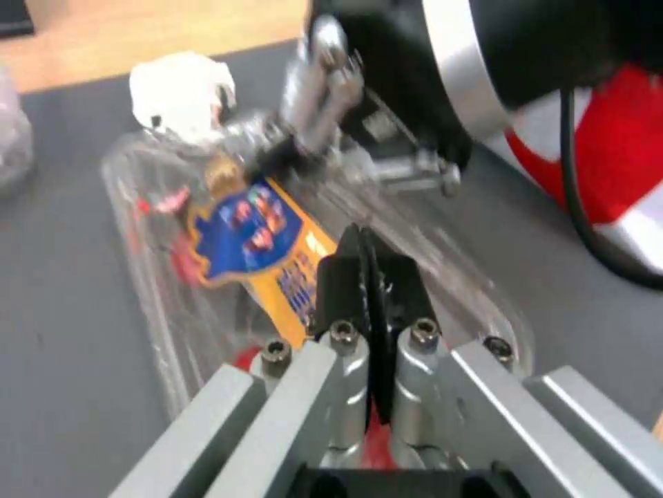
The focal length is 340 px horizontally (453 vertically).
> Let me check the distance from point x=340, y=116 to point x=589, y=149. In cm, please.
approx. 17.0 cm
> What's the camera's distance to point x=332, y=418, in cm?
approx. 8.3 cm
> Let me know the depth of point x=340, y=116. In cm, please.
approx. 13.1 cm
